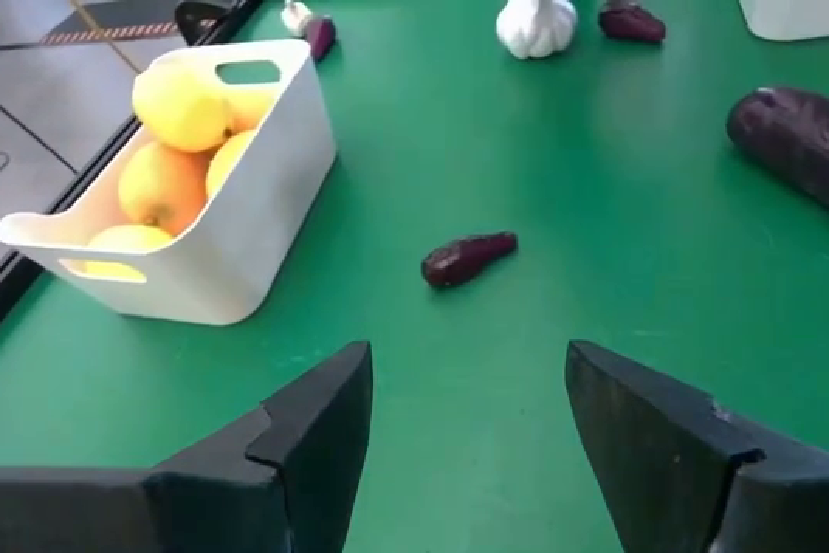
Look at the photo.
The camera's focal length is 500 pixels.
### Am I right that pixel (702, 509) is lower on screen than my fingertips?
yes

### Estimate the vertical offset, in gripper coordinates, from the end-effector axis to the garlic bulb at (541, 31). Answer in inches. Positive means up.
4.2

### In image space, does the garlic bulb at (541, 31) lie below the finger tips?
no

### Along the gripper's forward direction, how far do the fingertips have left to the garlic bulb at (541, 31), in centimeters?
34.1

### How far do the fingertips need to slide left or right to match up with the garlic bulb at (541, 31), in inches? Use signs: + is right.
3.2

